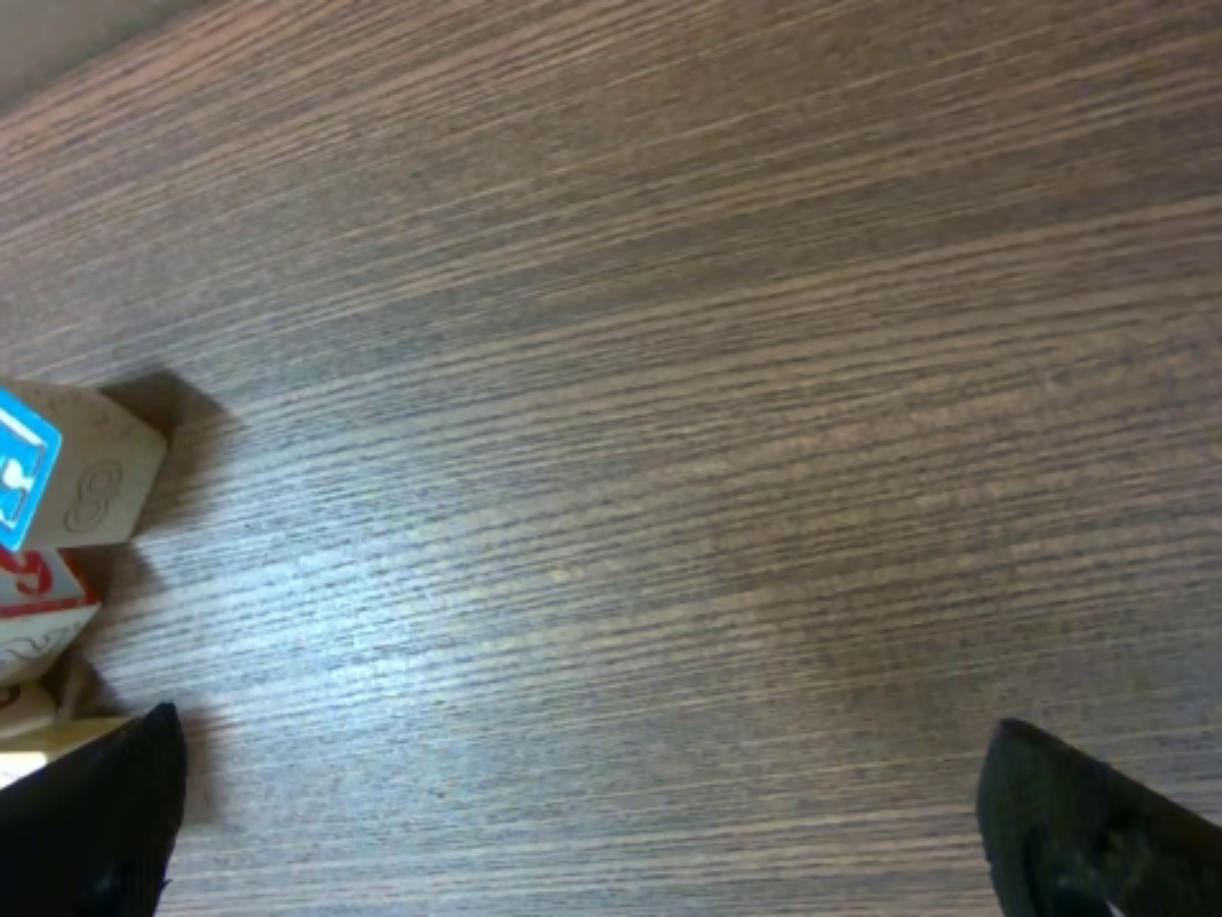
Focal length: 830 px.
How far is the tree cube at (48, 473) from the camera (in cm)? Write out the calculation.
Physical size ≈ 3.8 cm
Opposite edges: (21, 545), (80, 388)
Size in the image = √((80 - 21)² + (545 - 388)²) = 168 px
Depth = focal length × physical size / size in the image = 830 × 3.8 / 168 = 18.8 cm
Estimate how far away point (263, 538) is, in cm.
19.5
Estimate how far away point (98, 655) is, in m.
0.209
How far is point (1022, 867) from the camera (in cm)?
8.6
